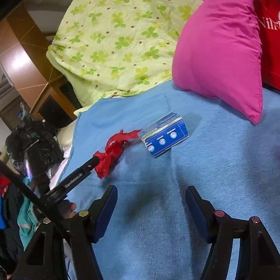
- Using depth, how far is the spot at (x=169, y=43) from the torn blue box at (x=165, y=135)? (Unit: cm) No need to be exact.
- 74 cm
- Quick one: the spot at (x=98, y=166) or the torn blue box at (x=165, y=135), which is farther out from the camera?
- the spot at (x=98, y=166)
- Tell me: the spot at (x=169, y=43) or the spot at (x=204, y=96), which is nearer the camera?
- the spot at (x=204, y=96)
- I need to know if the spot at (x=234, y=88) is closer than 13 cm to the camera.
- nope
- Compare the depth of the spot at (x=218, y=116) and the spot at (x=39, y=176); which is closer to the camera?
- the spot at (x=39, y=176)
